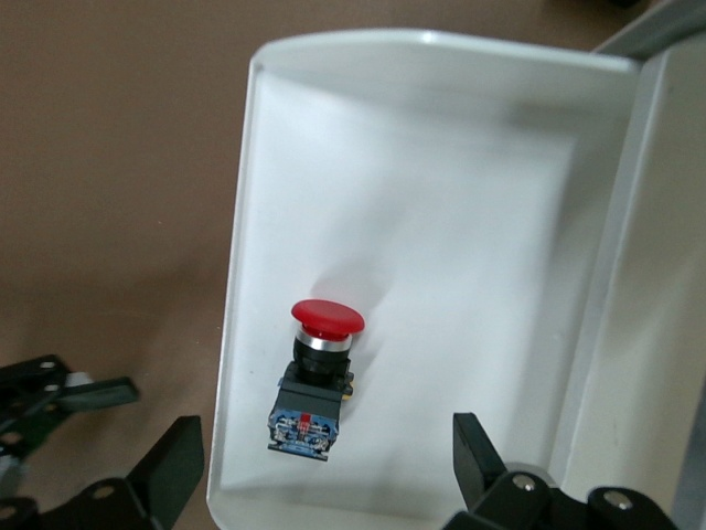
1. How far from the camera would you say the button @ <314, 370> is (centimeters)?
21.7 cm
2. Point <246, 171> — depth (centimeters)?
23.1 cm
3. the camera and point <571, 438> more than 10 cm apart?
Yes
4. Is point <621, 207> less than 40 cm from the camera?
Yes
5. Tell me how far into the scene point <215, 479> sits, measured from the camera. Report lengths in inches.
10.2 in
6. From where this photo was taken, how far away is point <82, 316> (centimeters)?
40.2 cm
